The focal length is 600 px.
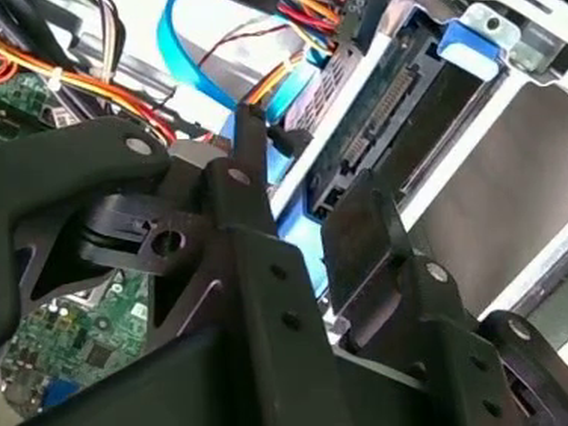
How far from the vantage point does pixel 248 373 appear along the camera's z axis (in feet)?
0.244

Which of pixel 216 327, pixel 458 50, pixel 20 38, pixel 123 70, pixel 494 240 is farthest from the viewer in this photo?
pixel 123 70

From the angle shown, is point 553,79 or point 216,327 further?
point 553,79

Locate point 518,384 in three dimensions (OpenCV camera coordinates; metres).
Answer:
(0.044, 0.033, 0.115)

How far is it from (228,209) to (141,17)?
0.801ft

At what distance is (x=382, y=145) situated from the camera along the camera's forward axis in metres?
0.188

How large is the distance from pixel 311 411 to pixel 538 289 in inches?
5.80

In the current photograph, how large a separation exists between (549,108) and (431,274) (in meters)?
0.169

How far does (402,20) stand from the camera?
0.176 metres

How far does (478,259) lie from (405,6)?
12.9cm

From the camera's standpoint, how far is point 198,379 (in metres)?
0.076

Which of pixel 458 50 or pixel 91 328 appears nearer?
pixel 458 50

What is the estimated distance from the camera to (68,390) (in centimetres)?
43.0

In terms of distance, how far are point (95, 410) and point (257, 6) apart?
137mm

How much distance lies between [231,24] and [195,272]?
235mm

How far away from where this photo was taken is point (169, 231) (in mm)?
108

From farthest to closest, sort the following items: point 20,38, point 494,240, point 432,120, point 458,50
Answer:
point 494,240 → point 20,38 → point 432,120 → point 458,50

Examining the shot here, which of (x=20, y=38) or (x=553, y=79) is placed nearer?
(x=553, y=79)

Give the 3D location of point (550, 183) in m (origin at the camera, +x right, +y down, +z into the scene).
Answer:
(0.102, -0.011, 0.232)

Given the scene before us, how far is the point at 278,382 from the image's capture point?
0.235 ft

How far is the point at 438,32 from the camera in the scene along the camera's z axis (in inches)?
6.73

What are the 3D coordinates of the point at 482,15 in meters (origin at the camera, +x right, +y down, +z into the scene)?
(0.053, -0.053, 0.161)

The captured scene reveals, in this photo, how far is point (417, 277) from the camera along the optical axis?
118mm
